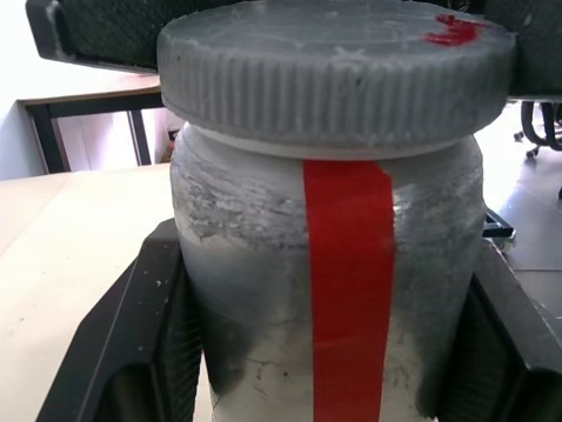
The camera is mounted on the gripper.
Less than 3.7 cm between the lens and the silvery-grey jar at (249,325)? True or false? false
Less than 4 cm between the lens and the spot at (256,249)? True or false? false
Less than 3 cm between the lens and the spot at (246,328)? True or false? false
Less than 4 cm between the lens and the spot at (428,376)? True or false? false
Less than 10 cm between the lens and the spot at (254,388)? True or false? true
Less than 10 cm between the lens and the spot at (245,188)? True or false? true
